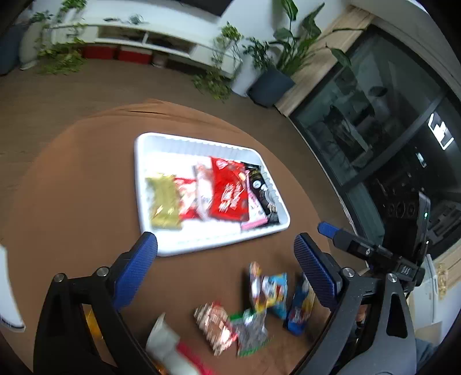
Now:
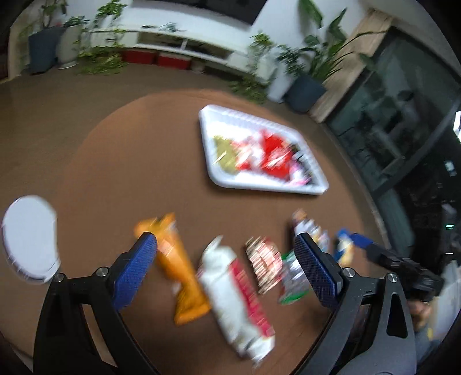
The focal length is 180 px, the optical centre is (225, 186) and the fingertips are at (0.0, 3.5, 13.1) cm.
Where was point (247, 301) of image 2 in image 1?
[200, 368]
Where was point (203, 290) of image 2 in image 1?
[156, 362]
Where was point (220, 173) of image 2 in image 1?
[158, 232]
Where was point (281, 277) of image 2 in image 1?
[237, 335]
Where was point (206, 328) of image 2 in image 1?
out of view
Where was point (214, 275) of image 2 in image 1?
[163, 353]
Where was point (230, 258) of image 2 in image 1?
[176, 339]
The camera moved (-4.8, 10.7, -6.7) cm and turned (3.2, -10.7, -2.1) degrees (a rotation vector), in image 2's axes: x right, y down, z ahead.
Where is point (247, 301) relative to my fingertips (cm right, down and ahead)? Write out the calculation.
In image 1: (200, 368)
Lens distortion: too large to triangulate
Depth by eye ≈ 20.9 cm
Right of the camera ≈ 3.0 cm
Down from the camera ≈ 15.7 cm
Offset = (right, down, depth) - fingertips = (3.0, 15.7, 20.9) - (0.0, 3.5, 13.1) = (3.0, 12.2, 7.8) cm
Is that point where the fingertips would close? no
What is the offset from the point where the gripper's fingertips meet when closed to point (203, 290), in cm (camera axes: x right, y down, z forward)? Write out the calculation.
In image 1: (156, 362)
Lens distortion: too large to triangulate
Depth by eye ≈ 21.3 cm
Right of the camera ≈ -3.0 cm
Down from the camera ≈ 14.0 cm
Offset = (right, down, depth) - fingertips = (-3.0, 14.0, 21.3) - (0.0, 3.5, 13.1) = (-3.0, 10.5, 8.2) cm
Is that point where the fingertips would close? no
